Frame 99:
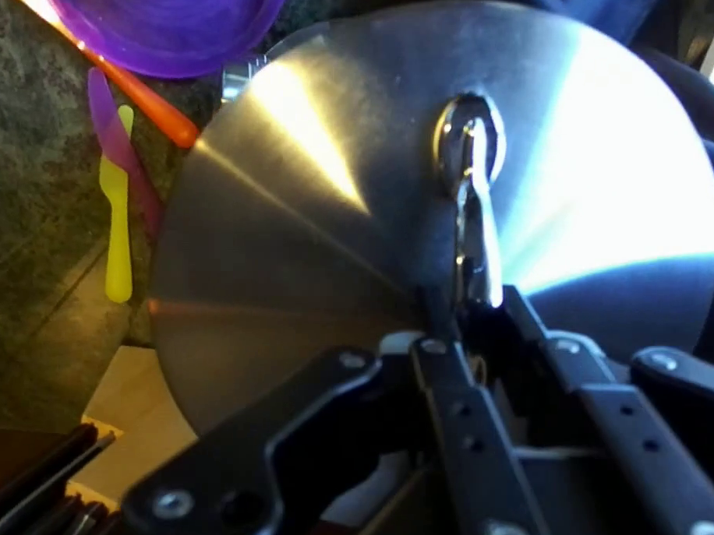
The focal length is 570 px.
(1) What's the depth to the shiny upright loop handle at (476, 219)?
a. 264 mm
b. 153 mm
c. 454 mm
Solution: b
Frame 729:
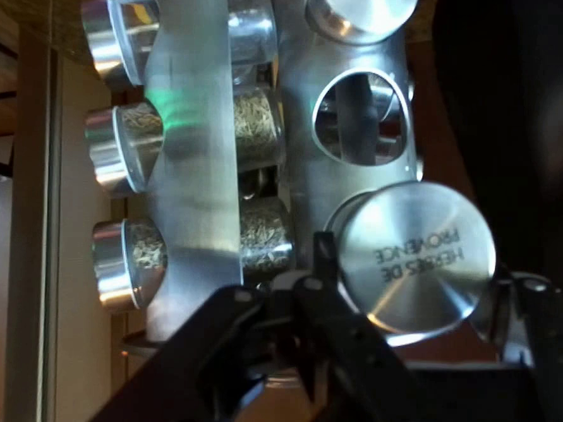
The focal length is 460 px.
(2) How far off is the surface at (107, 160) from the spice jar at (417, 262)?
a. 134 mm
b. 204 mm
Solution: a
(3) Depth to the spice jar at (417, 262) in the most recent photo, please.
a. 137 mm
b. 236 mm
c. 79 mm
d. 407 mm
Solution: a
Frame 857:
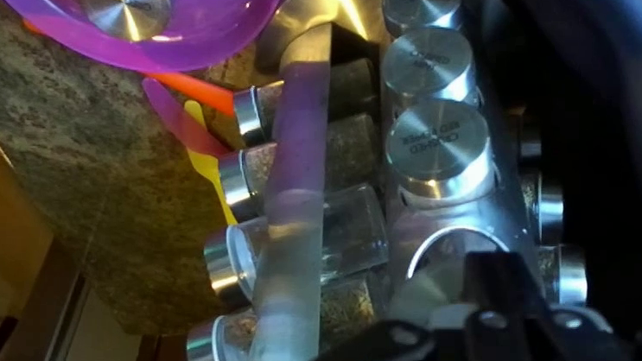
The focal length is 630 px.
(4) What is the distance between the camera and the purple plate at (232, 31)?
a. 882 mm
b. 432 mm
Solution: b
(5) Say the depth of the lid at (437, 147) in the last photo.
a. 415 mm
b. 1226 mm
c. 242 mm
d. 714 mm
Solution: c
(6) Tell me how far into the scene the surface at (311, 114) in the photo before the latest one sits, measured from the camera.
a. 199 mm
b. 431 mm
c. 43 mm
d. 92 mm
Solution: a
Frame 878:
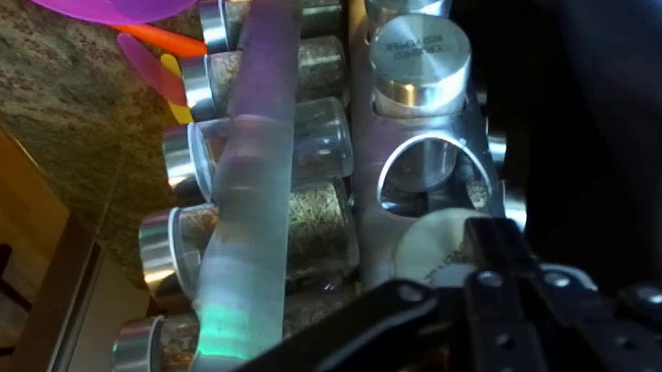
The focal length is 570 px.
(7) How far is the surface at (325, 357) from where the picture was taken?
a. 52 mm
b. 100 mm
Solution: b
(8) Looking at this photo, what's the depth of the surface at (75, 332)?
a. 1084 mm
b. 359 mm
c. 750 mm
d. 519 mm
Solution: c
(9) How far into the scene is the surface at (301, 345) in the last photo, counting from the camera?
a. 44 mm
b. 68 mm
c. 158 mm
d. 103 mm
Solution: d
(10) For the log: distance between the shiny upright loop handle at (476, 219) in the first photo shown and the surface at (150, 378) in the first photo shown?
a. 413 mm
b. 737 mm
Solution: a
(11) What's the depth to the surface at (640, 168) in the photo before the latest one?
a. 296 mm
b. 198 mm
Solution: a
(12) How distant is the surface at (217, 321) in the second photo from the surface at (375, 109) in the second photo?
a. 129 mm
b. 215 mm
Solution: a
